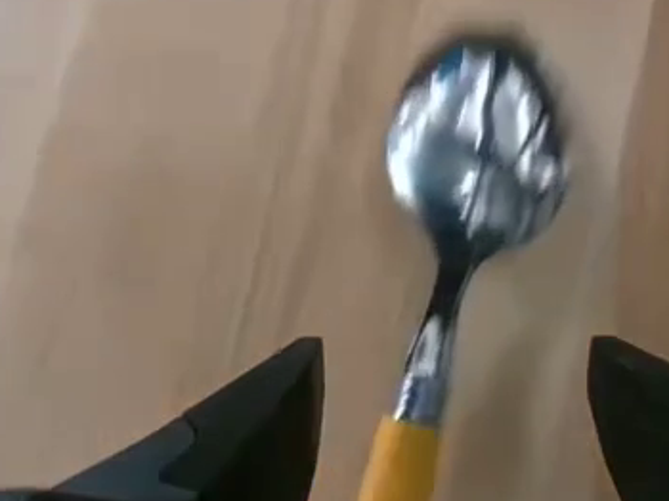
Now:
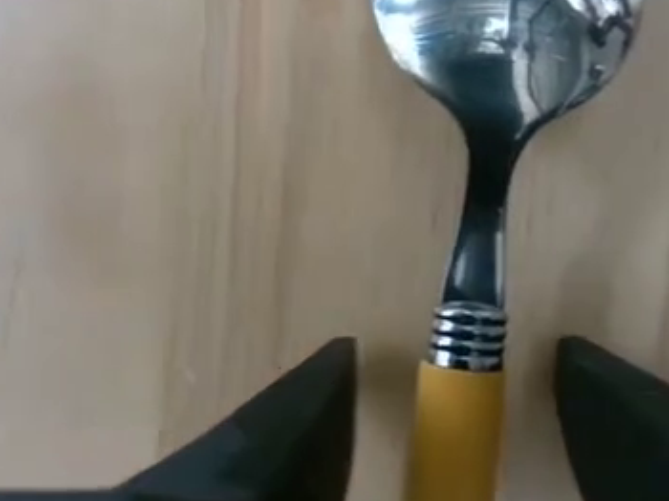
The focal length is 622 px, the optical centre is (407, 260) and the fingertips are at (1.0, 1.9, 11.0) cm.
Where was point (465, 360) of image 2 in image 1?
[415, 416]
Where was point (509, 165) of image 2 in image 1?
[468, 271]
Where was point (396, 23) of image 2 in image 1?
[398, 159]
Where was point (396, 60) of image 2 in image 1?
[393, 184]
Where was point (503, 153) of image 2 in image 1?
[465, 260]
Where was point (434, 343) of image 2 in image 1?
[393, 402]
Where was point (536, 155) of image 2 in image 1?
[486, 277]
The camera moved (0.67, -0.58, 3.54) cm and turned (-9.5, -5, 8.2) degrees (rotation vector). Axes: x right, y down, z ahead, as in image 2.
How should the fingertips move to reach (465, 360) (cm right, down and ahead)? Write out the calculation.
Match in image 1: (415, 416)
Lens distortion: small
Without the rotation = (415, 416) rotated by (9.5, 5, -8.2) degrees = (483, 304)
Disparity in y = 304 - 360 = -56 px
Pixels from centre = 304 - 260 = 44 px
Depth = (focal length * move down - pixels from centre * move ahead) / disparity = (622 * (-0.58) - 44 * 3.54) / (-56) = (-360.76 - 155.76) / (-56) = -516.52 / (-56) = 9.2 cm
Right of the camera = (x - centre x) * depth / focal length = (465 - 407) * 9.2 / 622 = 0.9 cm
Down from the camera = (y - centre y) * depth / focal length = (360 - 260) * 9.2 / 622 = 1.5 cm
From the fingertips = (right, down, depth) - fingertips = (0.9, 1.5, 9.2) - (1.0, 1.9, 11.0) = (-0.1, -0.4, -1.8) cm
If I closed now, would that point be between the fingertips? yes
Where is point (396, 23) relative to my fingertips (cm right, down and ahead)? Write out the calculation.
Match in image 1: (398, 159)
Lens distortion: small
Without the rotation = (398, 159) rotated by (9.5, 5, -8.2) degrees = (430, 48)
Disparity in x = 430 - 396 = 34 px
Pixels from centre = 430 - 407 = 23 px
Depth = (focal length * move right - pixels from centre * move ahead) / disparity = (622 * 0.67 - 23 * 3.54) / 34 = (416.74 - 81.42) / 34 = 335.32 / 34 = 9.9 cm
Right of the camera = (x - centre x) * depth / focal length = (396 - 407) * 9.9 / 622 = -0.2 cm
Down from the camera = (y - centre y) * depth / focal length = (23 - 260) * 9.9 / 622 = -3.8 cm
From the fingertips = (right, down, depth) - fingertips = (-0.2, -3.8, 9.9) - (1.0, 1.9, 11.0) = (-1.2, -5.7, -1.1) cm
If I closed now, would that point be between the fingertips? no
